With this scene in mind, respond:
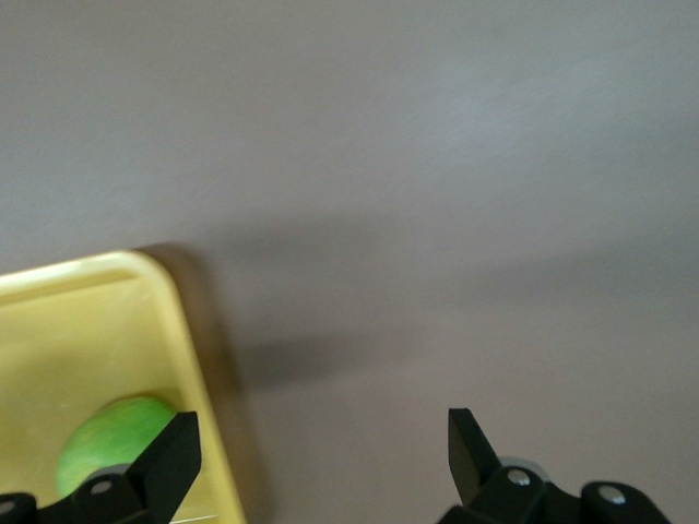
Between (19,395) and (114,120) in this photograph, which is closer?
(114,120)

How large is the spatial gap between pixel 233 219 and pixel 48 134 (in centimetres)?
14.8

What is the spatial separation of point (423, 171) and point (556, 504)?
0.776ft

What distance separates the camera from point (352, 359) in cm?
33.2

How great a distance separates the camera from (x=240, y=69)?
293mm

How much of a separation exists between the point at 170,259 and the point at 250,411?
137mm

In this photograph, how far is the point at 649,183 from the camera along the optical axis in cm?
29.7

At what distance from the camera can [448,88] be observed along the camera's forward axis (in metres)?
0.290

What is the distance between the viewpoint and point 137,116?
30.2 centimetres

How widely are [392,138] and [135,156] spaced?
0.614 ft

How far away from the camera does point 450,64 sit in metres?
0.287

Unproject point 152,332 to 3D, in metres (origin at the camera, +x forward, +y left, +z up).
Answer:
(0.328, 0.156, -0.054)

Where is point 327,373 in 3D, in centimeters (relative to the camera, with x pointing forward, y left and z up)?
(33.5, 2.0, -8.7)

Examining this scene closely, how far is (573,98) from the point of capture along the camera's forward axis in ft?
0.944

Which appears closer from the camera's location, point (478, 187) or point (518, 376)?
point (478, 187)

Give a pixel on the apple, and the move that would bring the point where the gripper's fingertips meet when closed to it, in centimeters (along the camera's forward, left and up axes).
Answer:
(108, 451), offset (11.2, 15.0, -6.4)

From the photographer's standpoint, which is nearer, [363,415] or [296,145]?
[296,145]

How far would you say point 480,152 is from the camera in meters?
0.297
